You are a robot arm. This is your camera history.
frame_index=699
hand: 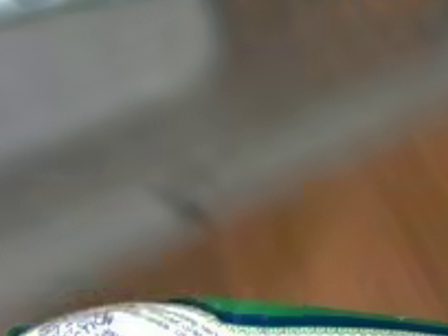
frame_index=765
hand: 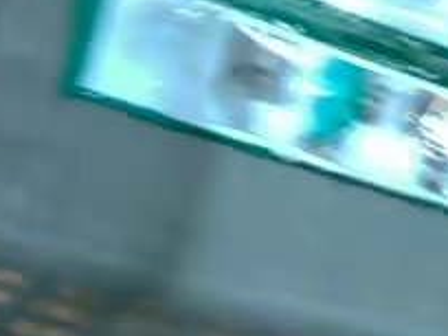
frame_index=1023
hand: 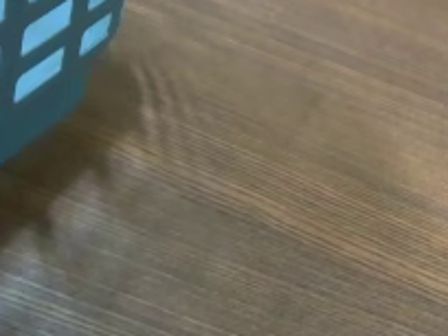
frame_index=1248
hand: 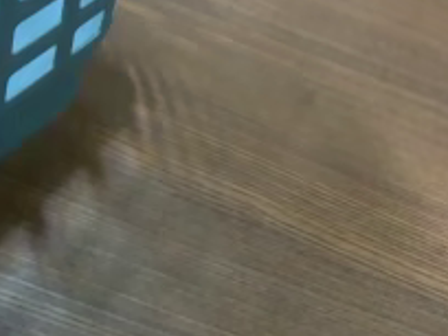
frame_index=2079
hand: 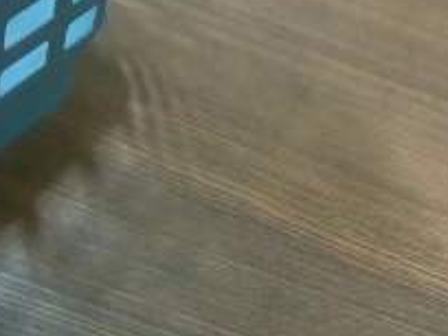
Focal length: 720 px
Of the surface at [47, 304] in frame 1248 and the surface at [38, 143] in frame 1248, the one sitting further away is the surface at [38, 143] in frame 1248.
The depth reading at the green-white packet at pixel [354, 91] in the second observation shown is 14.4 inches.
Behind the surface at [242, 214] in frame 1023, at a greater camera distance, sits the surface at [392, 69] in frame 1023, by 3.8 inches.
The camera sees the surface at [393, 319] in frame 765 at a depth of 14.8 inches.
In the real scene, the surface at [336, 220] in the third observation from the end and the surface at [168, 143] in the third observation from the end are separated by 3.3 inches, point to point.
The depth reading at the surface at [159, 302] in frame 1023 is 11.0 inches.
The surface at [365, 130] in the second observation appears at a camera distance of 14.4 inches.
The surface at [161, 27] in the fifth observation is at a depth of 15.3 inches.
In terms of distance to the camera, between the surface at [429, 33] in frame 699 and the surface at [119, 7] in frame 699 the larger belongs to the surface at [119, 7] in frame 699.
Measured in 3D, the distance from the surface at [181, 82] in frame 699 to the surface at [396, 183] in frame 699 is 8.0 inches.
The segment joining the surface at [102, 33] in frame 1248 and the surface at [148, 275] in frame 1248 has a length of 4.0 inches.
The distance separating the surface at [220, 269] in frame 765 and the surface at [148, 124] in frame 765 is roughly 3.3 inches.
